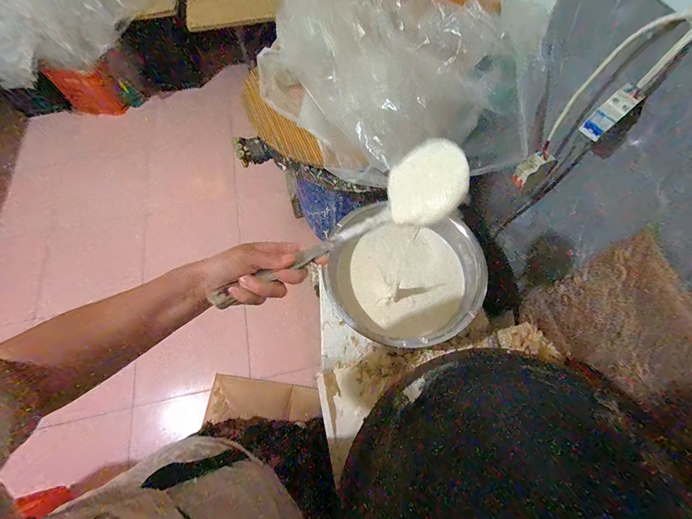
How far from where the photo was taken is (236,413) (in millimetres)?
1157

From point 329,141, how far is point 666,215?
74.7cm

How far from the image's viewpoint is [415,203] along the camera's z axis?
391mm

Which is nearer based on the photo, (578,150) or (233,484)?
(233,484)

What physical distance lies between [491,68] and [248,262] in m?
0.716

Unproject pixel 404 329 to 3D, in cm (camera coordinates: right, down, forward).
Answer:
(14.9, 17.8, 77.6)

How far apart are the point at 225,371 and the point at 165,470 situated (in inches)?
34.70

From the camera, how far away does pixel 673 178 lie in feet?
2.056

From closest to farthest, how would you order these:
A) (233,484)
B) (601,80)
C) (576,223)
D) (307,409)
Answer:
(233,484)
(601,80)
(576,223)
(307,409)

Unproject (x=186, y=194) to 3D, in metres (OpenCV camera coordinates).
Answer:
(-0.492, -0.199, 0.935)

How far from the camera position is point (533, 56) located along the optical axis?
0.649m

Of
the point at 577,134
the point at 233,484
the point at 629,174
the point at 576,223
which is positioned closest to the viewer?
the point at 233,484

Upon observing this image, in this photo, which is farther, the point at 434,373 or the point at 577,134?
the point at 577,134

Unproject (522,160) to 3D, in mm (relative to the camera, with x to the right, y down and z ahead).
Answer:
(385, -216, 664)

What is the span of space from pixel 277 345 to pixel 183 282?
998 millimetres

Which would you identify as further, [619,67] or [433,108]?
[433,108]

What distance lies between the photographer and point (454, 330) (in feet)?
2.261

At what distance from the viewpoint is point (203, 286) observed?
0.365 m

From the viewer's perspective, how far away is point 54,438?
3.247ft

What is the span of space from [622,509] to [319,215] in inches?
29.04

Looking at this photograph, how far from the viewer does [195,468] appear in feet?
1.428

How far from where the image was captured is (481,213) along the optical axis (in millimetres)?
742

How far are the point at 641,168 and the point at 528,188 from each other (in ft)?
0.789
